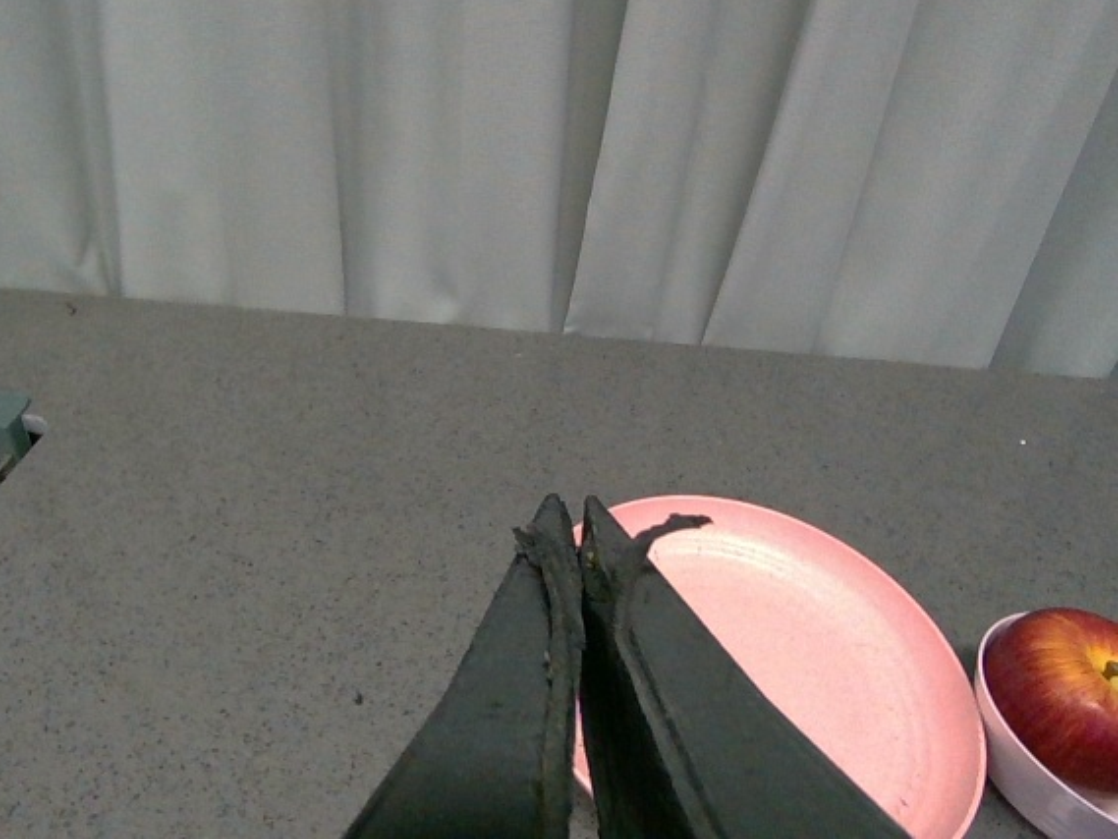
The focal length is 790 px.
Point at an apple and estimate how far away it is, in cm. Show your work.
Position in the image: (1050, 671)
Endpoints: (1050, 610), (1050, 769)
Size in the image = 769 - 610 = 159 px
Actual size: about 7.2 cm
Depth = focal length * actual size / size in the image = 790 * 7.2 / 159 = 35.8 cm
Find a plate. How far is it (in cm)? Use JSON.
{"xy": [824, 631], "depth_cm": 44.2}
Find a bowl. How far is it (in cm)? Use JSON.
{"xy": [1010, 775], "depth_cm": 35.9}
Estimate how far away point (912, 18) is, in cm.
57.0
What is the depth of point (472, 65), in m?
0.595
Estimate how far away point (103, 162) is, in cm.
67.0
